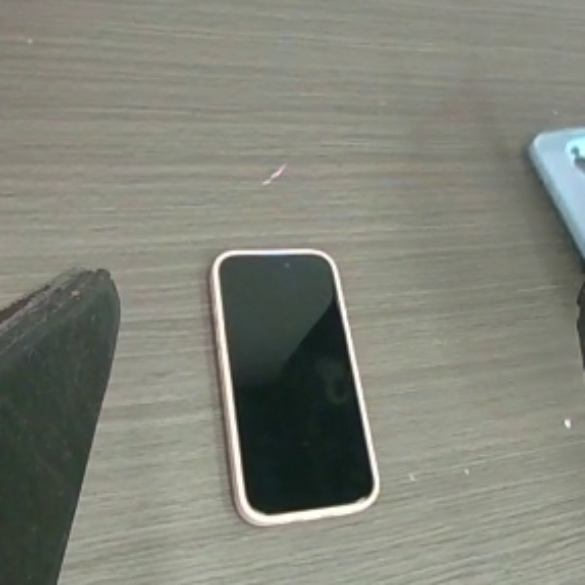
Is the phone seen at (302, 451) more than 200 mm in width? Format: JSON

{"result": false}

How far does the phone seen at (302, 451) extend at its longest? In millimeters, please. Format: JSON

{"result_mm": 148}

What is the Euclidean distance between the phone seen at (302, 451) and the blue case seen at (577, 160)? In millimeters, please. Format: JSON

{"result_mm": 310}

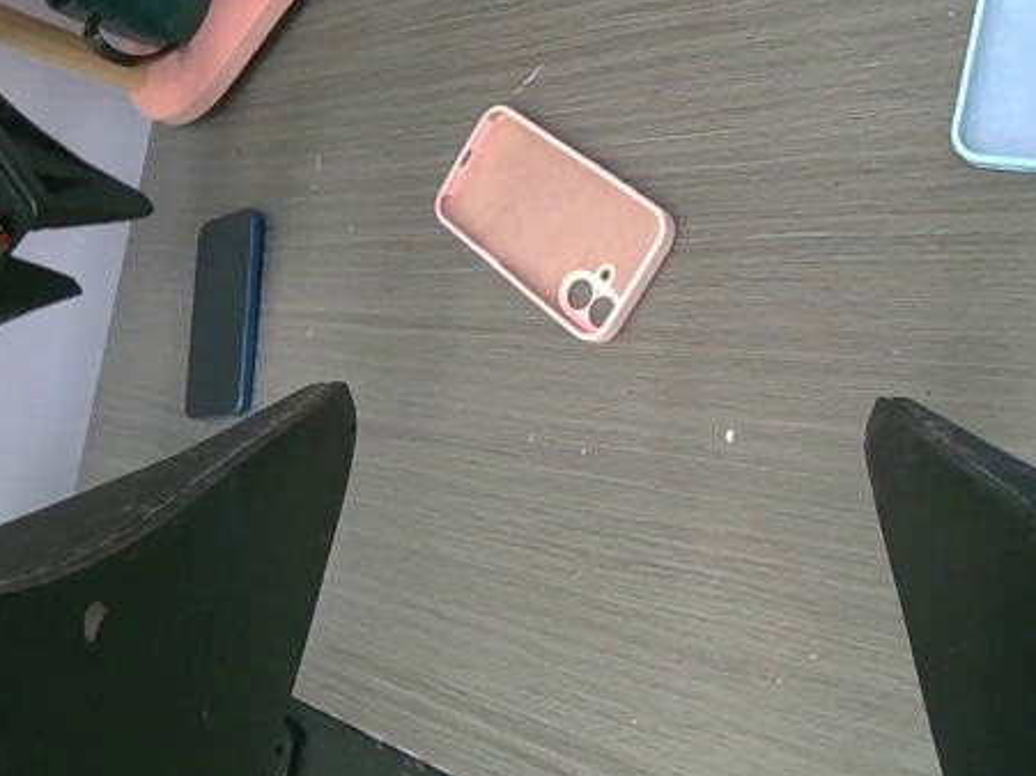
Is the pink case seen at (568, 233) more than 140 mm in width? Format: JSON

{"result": false}

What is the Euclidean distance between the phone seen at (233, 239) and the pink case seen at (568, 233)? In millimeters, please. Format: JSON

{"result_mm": 300}

